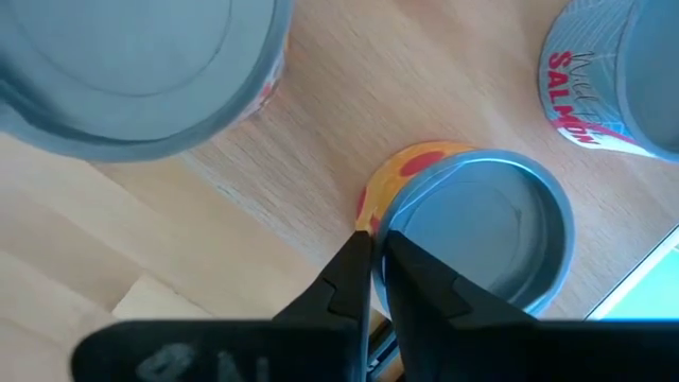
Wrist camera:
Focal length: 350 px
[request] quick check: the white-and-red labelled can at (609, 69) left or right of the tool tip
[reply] I'd say right.
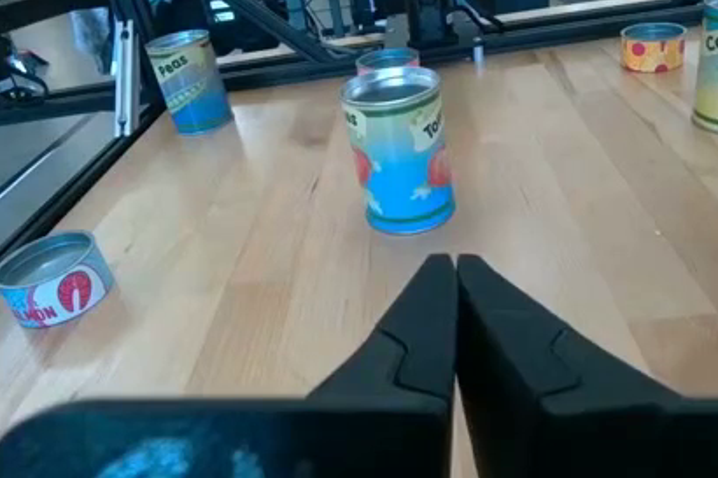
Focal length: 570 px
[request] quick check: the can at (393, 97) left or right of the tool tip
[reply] I'd say left.
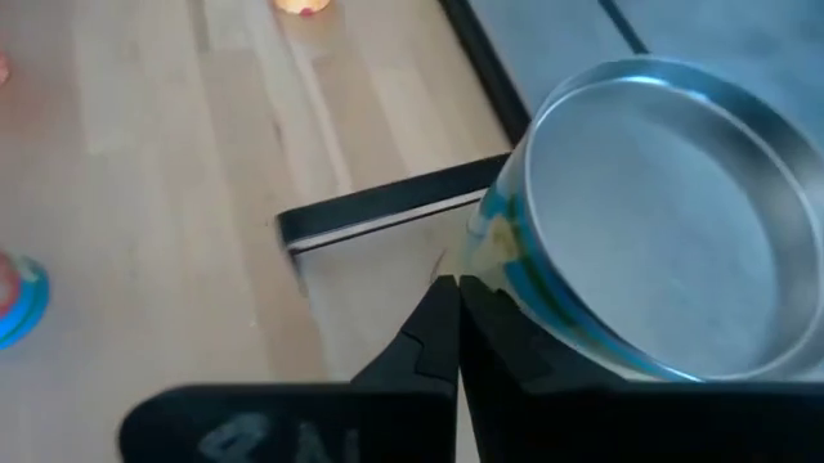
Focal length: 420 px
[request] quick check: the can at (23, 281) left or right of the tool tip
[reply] I'd say left.
